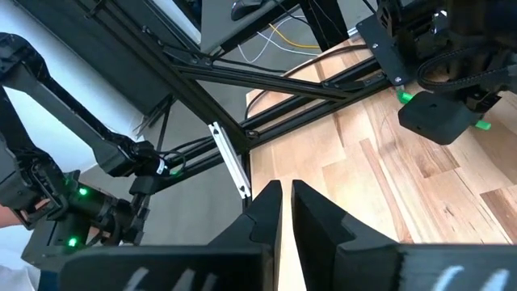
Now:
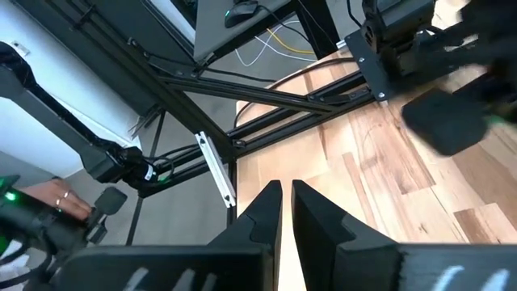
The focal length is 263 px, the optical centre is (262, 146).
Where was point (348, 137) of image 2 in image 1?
[364, 123]
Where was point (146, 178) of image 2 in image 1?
[158, 172]
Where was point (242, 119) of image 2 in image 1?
[254, 110]
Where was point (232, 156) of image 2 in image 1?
[245, 147]
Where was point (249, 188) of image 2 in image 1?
[263, 179]
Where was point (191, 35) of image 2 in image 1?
[193, 34]
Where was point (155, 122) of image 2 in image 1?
[159, 121]
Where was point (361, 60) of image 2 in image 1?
[375, 46]
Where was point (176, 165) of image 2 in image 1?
[188, 158]
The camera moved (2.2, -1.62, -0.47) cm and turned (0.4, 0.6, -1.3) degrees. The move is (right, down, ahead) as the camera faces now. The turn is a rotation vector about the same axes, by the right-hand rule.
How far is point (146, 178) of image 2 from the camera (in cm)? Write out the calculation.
In image 1: (158, 172)
Lens distortion: small
With the camera's turn undone = (158, 172) rotated by (-0.4, -0.6, 1.3) degrees = (154, 172)
Parallax in x = 154 - 146 = 8 px, too small to triangulate
Depth by eye ~ 63.0 cm
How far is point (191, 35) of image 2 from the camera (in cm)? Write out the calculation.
In image 1: (193, 34)
Lens distortion: small
With the camera's turn undone = (193, 34) rotated by (-0.4, -0.6, 1.3) degrees = (193, 34)
Parallax in x = 193 - 191 = 2 px, too small to triangulate
Depth by eye ~ 309.0 cm
